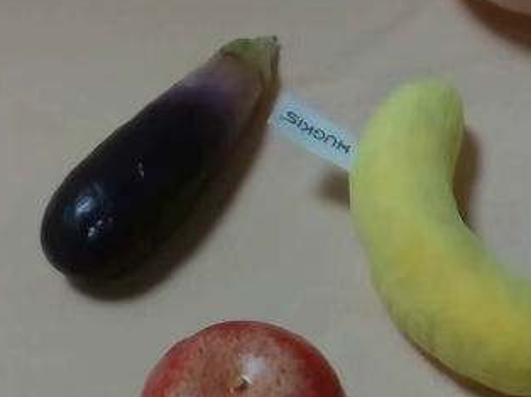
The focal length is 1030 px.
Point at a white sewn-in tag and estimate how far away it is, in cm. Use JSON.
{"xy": [298, 122], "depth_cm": 44.6}
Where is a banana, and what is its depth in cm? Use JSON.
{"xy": [506, 331], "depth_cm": 38.3}
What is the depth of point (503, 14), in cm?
54.0
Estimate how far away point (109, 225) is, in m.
0.421
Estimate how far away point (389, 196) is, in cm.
41.4
